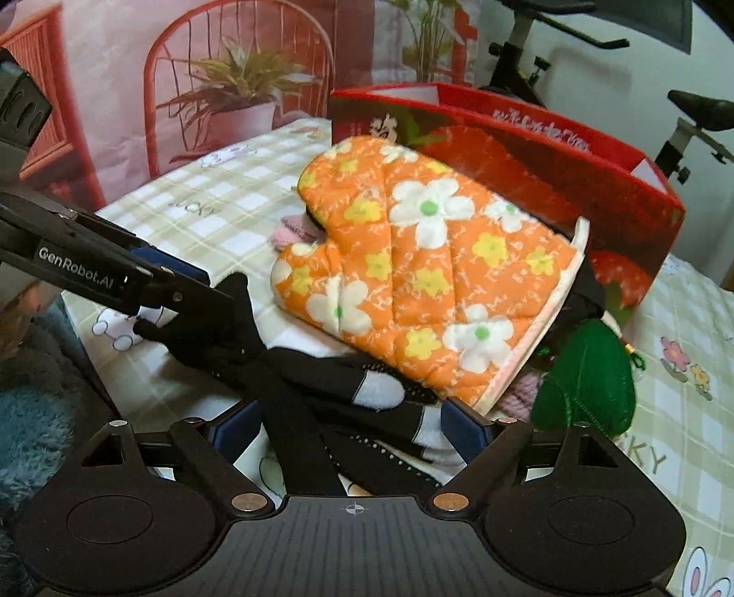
- pixel [351, 212]-to-pixel [186, 250] depth gap: 9.1 centimeters
- range to pixel [509, 340]: 17.0 centimeters
- viewer distance to pixel [109, 138]: 44.1 centimeters
- nearer item, pixel [155, 394] vs pixel [282, 162]: pixel [155, 394]
- lens-to-pixel [517, 347] distance: 16.8 centimeters
